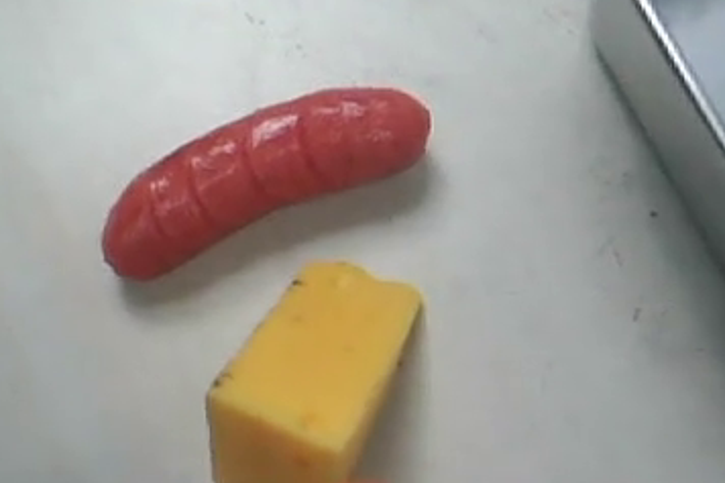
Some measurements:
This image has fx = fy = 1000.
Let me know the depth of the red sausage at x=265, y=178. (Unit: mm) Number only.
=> 275
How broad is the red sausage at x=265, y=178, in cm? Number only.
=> 2.6
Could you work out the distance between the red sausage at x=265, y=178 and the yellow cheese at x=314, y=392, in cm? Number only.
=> 7.1
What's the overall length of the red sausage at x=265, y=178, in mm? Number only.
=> 96
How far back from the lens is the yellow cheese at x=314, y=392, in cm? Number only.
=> 23.2
